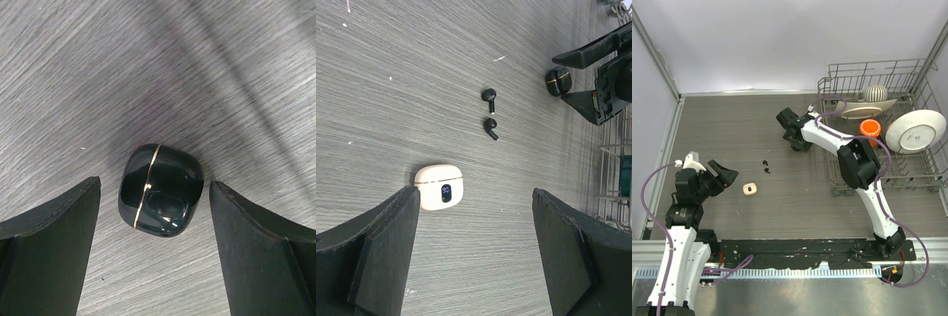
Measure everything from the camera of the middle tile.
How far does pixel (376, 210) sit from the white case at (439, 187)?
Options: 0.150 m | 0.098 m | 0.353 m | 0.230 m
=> 0.150 m
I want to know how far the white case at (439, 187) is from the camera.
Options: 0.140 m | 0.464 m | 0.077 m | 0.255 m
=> 0.255 m
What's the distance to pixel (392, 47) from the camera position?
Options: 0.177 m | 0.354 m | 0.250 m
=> 0.250 m
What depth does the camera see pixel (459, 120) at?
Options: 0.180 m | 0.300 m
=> 0.300 m
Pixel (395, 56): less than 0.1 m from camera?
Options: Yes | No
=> No
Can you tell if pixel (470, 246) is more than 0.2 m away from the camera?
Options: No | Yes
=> Yes
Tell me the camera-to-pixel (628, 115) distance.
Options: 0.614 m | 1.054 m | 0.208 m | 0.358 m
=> 0.614 m
